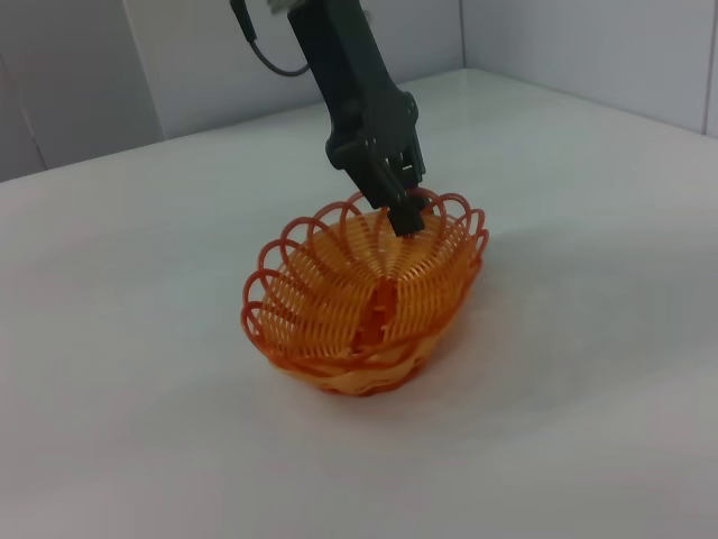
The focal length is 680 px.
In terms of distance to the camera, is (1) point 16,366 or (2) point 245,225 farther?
(2) point 245,225

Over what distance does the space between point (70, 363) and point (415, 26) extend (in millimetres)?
620

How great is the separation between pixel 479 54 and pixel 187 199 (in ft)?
1.437

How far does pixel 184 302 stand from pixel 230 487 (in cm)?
17.8

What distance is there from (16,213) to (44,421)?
356 mm

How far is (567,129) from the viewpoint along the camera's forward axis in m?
0.625

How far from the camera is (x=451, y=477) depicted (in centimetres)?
27.8

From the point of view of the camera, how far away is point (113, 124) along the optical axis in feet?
2.743

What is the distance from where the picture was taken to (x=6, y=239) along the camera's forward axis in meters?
0.587

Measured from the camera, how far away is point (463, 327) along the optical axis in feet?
1.217

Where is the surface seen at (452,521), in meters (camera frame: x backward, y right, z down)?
(-0.258, 0.033, 0.095)

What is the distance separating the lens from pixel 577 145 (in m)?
0.587

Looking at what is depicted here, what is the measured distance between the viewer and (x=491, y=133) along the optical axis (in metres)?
0.650

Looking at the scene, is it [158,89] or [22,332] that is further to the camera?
[158,89]

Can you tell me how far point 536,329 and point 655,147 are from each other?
276 mm

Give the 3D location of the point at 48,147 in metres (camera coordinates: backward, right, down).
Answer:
(-0.895, -0.414, -0.161)

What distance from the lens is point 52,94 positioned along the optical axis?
33.39 inches

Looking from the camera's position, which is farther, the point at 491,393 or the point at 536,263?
the point at 536,263

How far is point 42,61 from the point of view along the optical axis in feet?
2.710

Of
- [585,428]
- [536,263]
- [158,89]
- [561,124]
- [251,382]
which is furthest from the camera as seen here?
[158,89]

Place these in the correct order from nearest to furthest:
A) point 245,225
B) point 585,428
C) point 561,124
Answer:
point 585,428 < point 245,225 < point 561,124

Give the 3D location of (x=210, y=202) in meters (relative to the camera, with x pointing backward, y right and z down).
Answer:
(-0.596, -0.137, -0.060)

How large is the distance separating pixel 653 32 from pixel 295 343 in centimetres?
43.8
